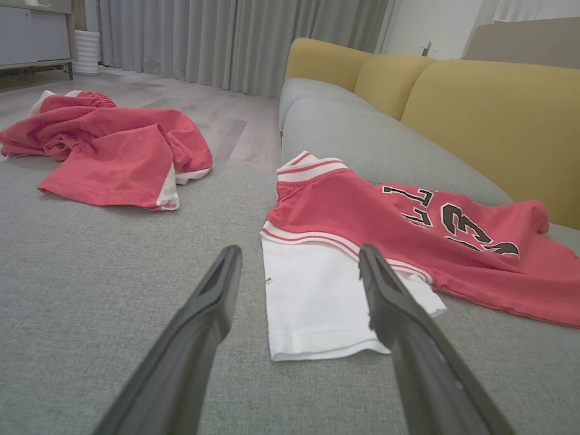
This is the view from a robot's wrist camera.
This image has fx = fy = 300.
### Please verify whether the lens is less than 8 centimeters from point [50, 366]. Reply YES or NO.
NO

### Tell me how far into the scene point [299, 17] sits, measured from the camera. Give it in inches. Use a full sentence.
Point [299, 17] has a depth from the camera of 128.1 inches.

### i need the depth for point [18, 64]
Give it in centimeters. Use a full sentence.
The camera sees point [18, 64] at a depth of 188.2 centimeters.

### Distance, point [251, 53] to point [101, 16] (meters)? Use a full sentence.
The segment joining point [251, 53] and point [101, 16] has a length of 1.629 meters.

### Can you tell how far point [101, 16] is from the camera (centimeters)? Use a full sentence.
The distance from the camera to point [101, 16] is 320.1 centimeters.

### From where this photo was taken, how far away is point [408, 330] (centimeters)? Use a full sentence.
Point [408, 330] is at a depth of 7.1 centimeters.

